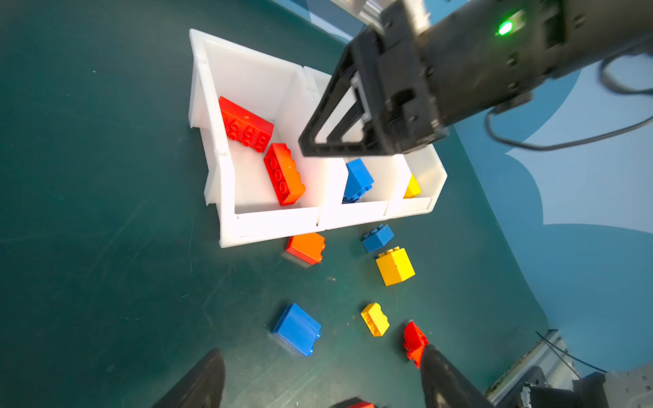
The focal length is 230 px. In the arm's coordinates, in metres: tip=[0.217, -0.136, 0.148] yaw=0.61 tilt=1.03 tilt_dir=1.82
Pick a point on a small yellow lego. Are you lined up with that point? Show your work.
Small yellow lego: at (375, 319)
Going straight down, the gripper lands at: (238, 347)
Error right in the image ≈ 0.152 m
Error up in the image ≈ 0.026 m
Image right, in the arm's axes = (cos(yaw), sin(yaw)) = (cos(0.61), sin(0.61)) = (0.820, 0.573)
Image up, in the arm's axes = (-sin(yaw), cos(yaw)) = (-0.573, 0.820)
Move = error right · image right + error up · image up = 0.152 · (0.820, 0.573) + 0.026 · (-0.573, 0.820) = (0.110, 0.108) m
Goal = tip + move = (0.217, -0.136) + (0.110, 0.108) = (0.327, -0.028) m
Distance to move = √(0.110² + 0.108²) = 0.154 m
Lined up (within 0.02 m)? 0.154 ≥ 0.02, so no
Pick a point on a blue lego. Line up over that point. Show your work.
Blue lego: at (298, 327)
Going straight down, the gripper lands at: (238, 347)
Error right in the image ≈ 0.050 m
Error up in the image ≈ 0.015 m
Image right, in the arm's axes = (cos(yaw), sin(yaw)) = (cos(0.61), sin(0.61)) = (0.820, 0.573)
Image up, in the arm's axes = (-sin(yaw), cos(yaw)) = (-0.573, 0.820)
Move = error right · image right + error up · image up = 0.050 · (0.820, 0.573) + 0.015 · (-0.573, 0.820) = (0.032, 0.041) m
Goal = tip + move = (0.217, -0.136) + (0.032, 0.041) = (0.249, -0.095) m
Distance to move = √(0.032² + 0.041²) = 0.052 m
Lined up before moving (within 0.02 m)? 0.052 ≥ 0.02, so no
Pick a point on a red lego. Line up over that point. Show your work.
Red lego: at (248, 129)
Going straight down, the gripper lands at: (238, 347)
Error right in the image ≈ -0.027 m (measured parallel to the ground, though from here the point appears right of the landing spot)
Error up in the image ≈ 0.203 m
Image right, in the arm's axes = (cos(yaw), sin(yaw)) = (cos(0.61), sin(0.61)) = (0.820, 0.573)
Image up, in the arm's axes = (-sin(yaw), cos(yaw)) = (-0.573, 0.820)
Move = error right · image right + error up · image up = -0.027 · (0.820, 0.573) + 0.203 · (-0.573, 0.820) = (-0.138, 0.151) m
Goal = tip + move = (0.217, -0.136) + (-0.138, 0.151) = (0.079, 0.015) m
Distance to move = √((-0.138)² + 0.151²) = 0.205 m
Lined up before moving (within 0.02 m)? 0.205 ≥ 0.02, so no
